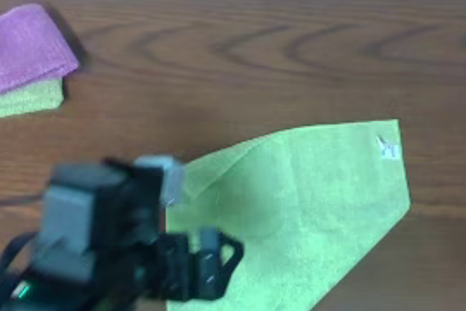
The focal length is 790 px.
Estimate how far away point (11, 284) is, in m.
0.561
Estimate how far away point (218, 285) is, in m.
0.702
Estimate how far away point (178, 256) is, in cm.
68.7
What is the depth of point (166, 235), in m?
0.689
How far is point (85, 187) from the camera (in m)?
0.576
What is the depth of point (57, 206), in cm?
57.8
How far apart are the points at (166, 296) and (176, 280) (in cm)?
2.0
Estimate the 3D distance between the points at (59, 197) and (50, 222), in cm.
2.1
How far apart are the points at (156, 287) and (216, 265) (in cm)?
5.7
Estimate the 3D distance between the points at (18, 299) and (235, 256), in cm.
25.2
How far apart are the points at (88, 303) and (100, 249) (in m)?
0.051
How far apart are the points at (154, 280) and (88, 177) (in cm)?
12.7
